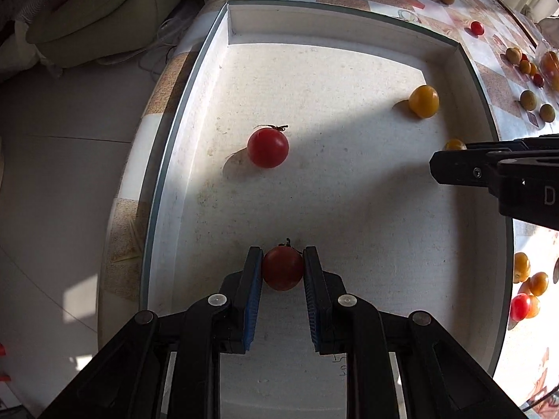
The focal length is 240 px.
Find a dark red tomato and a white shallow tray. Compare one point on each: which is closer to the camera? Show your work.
Dark red tomato: at (283, 270), depth ~ 11.1 cm
White shallow tray: at (242, 25), depth ~ 17.3 cm
Compare the depths: 11.1 < 17.3
Closer to the camera: dark red tomato
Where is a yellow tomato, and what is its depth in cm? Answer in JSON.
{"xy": [424, 102], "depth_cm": 14.2}
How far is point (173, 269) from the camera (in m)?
0.128
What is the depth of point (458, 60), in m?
0.152
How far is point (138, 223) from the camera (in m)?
0.136
